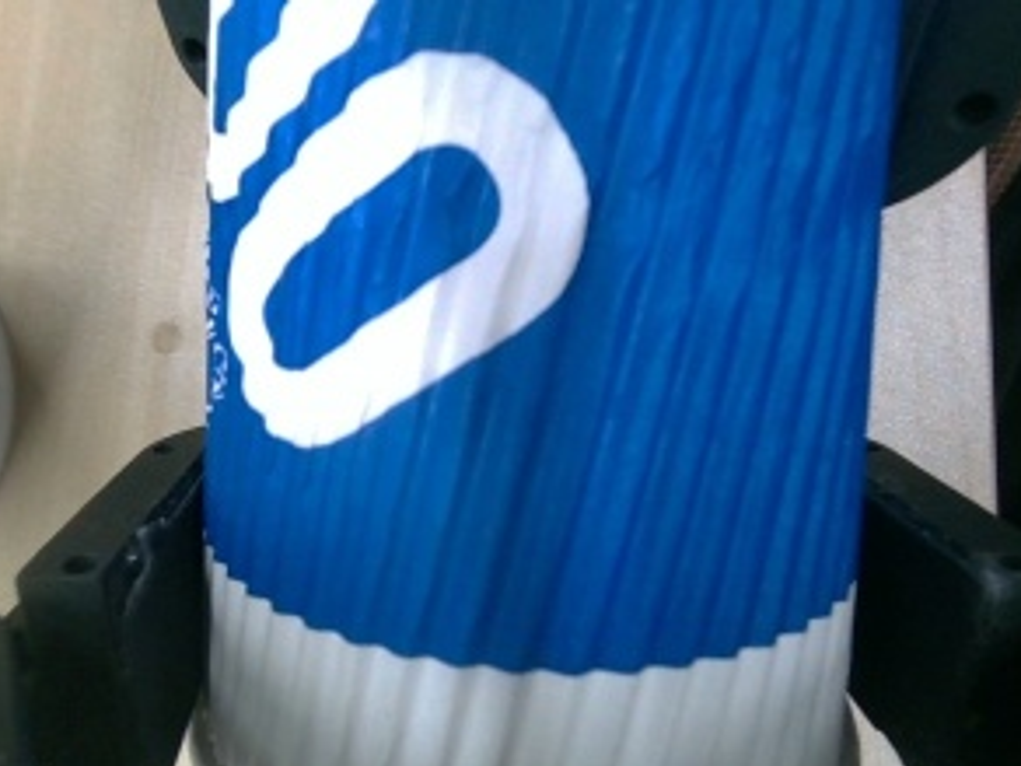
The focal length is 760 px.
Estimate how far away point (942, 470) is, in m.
0.13
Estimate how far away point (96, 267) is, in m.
0.15
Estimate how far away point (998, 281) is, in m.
0.16
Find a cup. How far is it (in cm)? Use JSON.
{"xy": [550, 351], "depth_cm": 4.8}
